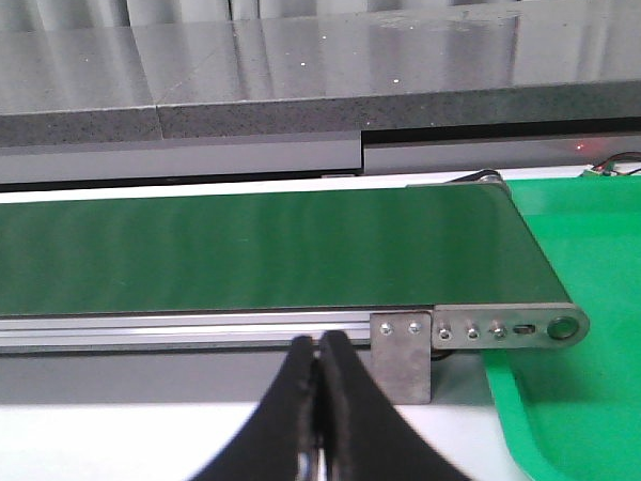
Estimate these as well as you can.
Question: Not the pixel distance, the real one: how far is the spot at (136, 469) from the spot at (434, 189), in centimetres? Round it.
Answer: 28 centimetres.

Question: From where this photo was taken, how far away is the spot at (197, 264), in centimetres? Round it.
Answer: 34 centimetres.

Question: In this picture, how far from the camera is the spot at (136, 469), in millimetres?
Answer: 295 millimetres.

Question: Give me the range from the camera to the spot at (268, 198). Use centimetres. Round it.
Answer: 42 centimetres.

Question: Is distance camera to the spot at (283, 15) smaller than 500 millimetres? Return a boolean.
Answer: False

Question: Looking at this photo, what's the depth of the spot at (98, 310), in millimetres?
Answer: 304 millimetres.

